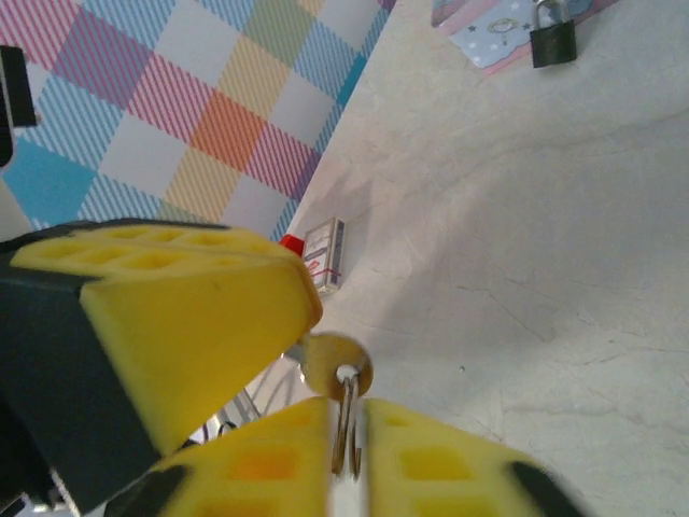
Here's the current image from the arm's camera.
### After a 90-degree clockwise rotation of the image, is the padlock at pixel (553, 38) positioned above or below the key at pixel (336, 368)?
below

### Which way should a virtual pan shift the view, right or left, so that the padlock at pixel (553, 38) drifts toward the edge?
left

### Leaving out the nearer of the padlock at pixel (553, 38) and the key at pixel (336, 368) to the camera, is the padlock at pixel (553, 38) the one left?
yes

